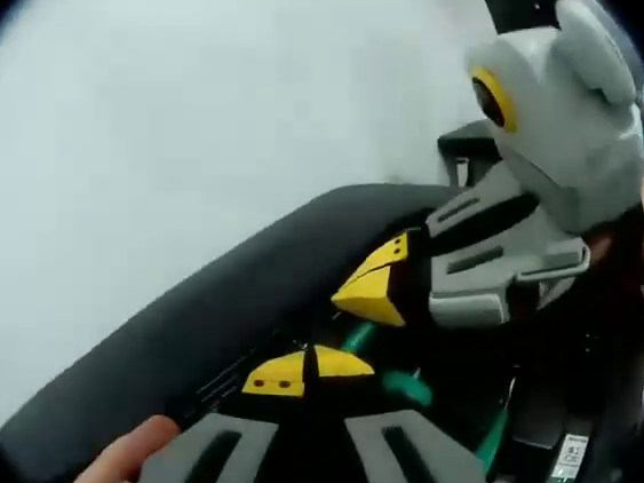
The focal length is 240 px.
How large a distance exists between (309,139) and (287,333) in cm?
42.6

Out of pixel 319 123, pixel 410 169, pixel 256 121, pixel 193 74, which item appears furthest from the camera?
pixel 410 169

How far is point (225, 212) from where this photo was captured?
0.37 m

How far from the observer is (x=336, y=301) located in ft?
0.42

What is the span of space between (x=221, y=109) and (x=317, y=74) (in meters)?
0.26

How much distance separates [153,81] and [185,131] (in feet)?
0.34

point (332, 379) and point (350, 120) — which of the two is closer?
point (332, 379)

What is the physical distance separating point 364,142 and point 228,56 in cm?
40.6

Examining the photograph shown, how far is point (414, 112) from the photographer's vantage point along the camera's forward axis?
77.7 centimetres

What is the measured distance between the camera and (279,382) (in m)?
0.08

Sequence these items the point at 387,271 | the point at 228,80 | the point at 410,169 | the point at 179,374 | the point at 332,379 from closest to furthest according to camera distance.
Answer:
the point at 332,379
the point at 387,271
the point at 179,374
the point at 228,80
the point at 410,169

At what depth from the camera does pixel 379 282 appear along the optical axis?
0.11 meters

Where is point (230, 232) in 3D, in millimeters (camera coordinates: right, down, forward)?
(-150, -15, 380)

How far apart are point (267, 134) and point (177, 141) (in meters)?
0.16

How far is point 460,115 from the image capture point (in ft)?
3.45

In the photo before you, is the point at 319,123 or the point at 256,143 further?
the point at 319,123

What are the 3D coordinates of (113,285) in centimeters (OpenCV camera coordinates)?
(-29.2, 5.9, 24.4)

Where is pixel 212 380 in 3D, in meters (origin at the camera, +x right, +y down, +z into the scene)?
(-0.071, 0.089, 0.127)

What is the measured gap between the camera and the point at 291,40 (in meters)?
0.39

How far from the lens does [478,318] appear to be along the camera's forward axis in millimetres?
68

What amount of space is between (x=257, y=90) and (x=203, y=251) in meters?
0.30

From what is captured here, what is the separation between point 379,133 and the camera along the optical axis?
64.2 cm

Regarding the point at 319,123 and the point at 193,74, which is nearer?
the point at 193,74
